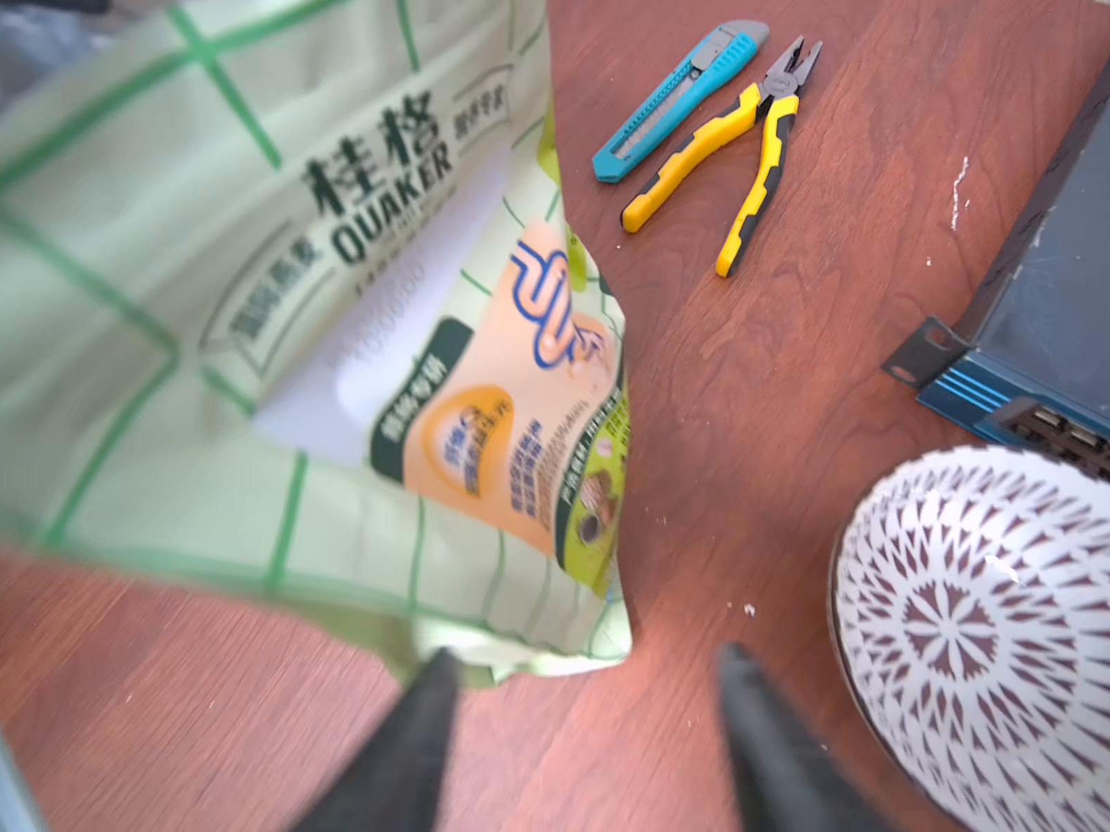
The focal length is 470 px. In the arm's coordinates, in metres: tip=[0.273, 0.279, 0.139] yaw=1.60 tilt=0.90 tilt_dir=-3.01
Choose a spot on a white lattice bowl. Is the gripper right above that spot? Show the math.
White lattice bowl: pixel (1047, 660)
Where the gripper would land: (630, 654)
Offset right in the picture: about 0.158 m
Offset up in the picture: about -0.001 m
Picture right, in the arm's axes = (cos(yaw), sin(yaw)) = (cos(1.60), sin(1.60)) = (-0.029, 1.000)
Picture up, in the arm's axes = (-sin(yaw), cos(yaw)) = (-1.000, -0.029)
Move = offset right * picture right + offset up * picture up = 0.158 * (-0.029, 1.000) + (-0.001) * (-1.000, -0.029) = (-0.004, 0.158) m
New position = tip + move = (0.273, 0.279) + (-0.004, 0.158) = (0.269, 0.437) m
Length of the move = sqrt((-0.004)^2 + 0.158^2) = 0.158 m
Lined up (within 0.02 m)? 0.158 >= 0.02, so no
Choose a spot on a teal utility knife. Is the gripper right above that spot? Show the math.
Teal utility knife: pixel (737, 39)
Where the gripper would land: (630, 654)
Offset right in the picture: about 0.089 m
Offset up in the picture: about 0.368 m
Picture right, in the arm's axes = (cos(yaw), sin(yaw)) = (cos(1.60), sin(1.60)) = (-0.029, 1.000)
Picture up, in the arm's axes = (-sin(yaw), cos(yaw)) = (-1.000, -0.029)
Move = offset right * picture right + offset up * picture up = 0.089 * (-0.029, 1.000) + 0.368 * (-1.000, -0.029) = (-0.371, 0.078) m
New position = tip + move = (0.273, 0.279) + (-0.371, 0.078) = (-0.098, 0.357) m
Length of the move = sqrt((-0.371)^2 + 0.078^2) = 0.379 m
Lined up (within 0.02 m)? 0.379 >= 0.02, so no
